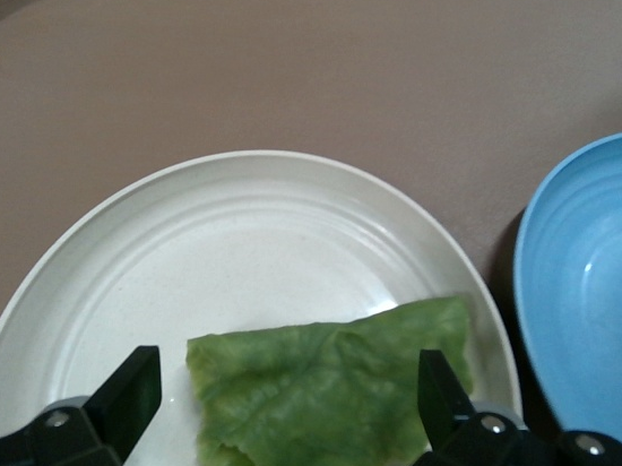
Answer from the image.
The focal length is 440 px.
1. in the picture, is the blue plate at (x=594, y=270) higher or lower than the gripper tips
Higher
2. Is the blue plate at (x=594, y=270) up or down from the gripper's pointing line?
up
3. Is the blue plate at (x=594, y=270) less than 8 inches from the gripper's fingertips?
Yes
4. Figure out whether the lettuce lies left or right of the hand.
right
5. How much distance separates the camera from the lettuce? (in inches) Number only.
6
